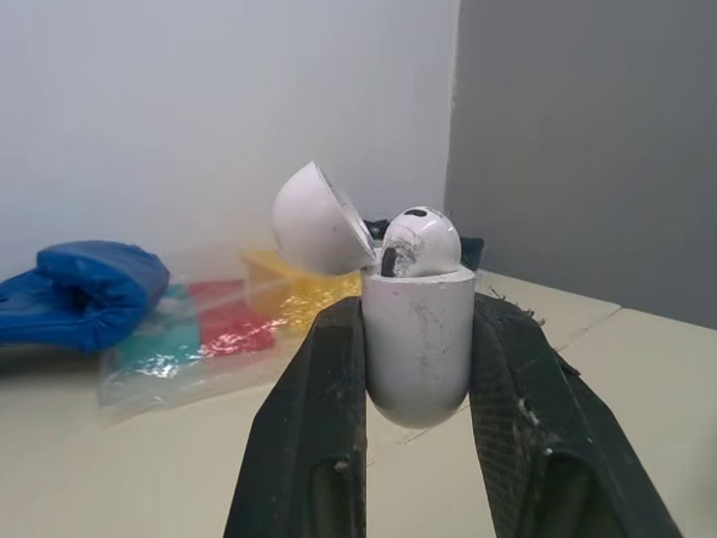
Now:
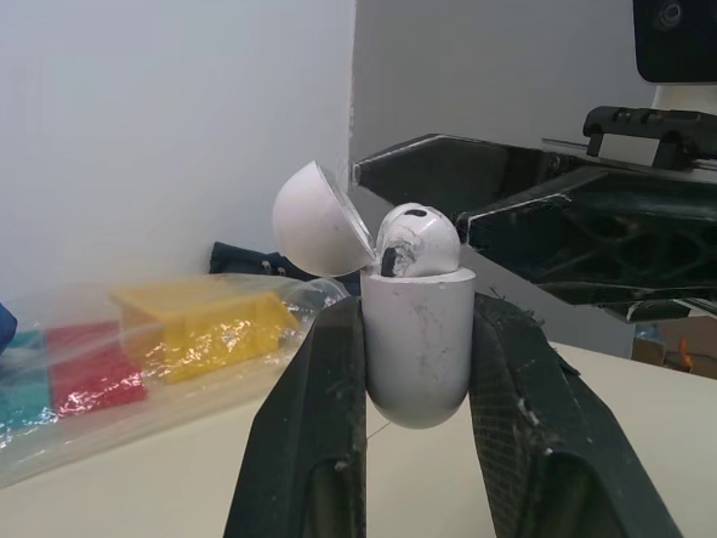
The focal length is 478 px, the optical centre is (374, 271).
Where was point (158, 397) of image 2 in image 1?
[290, 344]
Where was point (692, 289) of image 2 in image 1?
moved
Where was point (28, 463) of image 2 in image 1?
[193, 389]
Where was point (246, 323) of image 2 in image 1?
hidden
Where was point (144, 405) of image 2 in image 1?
[279, 349]
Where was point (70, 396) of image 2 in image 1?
[222, 337]
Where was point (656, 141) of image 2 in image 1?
moved
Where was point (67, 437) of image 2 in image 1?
[220, 371]
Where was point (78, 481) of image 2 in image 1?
[232, 408]
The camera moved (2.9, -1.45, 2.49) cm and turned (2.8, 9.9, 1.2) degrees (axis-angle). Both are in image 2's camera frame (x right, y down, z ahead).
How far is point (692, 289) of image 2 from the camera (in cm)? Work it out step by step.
Same point in image 1: it moved, so can't triangulate
Estimated depth ≈ 10.4 cm
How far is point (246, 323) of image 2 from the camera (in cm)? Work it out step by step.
Same point in image 1: hidden, so can't triangulate
Estimated depth ≈ 46.7 cm
